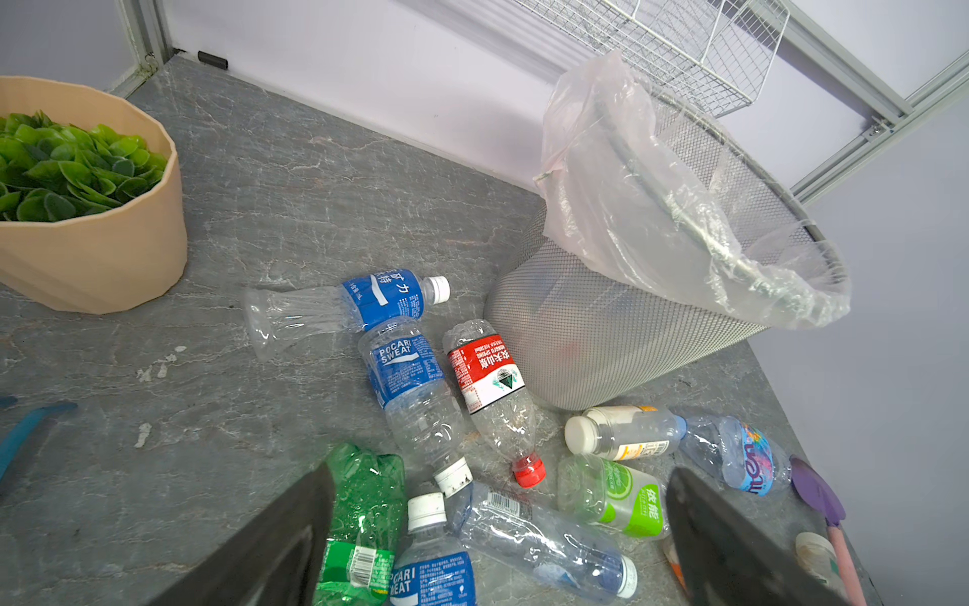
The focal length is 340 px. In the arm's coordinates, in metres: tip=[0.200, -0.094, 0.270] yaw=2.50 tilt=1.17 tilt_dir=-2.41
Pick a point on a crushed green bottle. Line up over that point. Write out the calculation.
Crushed green bottle: at (362, 505)
Going straight down, the gripper lands at: (353, 553)
Offset right in the image ≈ -0.002 m
Offset up in the image ≈ 0.029 m
Image right, in the arm's axes = (cos(yaw), sin(yaw)) = (cos(2.50), sin(2.50)) = (-0.801, 0.598)
Image up, in the arm's axes = (-sin(yaw), cos(yaw)) = (-0.598, -0.801)
Move = offset right × image right + offset up × image up = -0.002 × (-0.801, 0.598) + 0.029 × (-0.598, -0.801) = (-0.016, -0.024) m
Target = tip + move = (0.200, -0.094) + (-0.016, -0.024) = (0.184, -0.118) m
Length of the move = √((-0.016)² + (-0.024)²) = 0.029 m
Lined up before moving (within 0.02 m)? 0.029 ≥ 0.02, so no
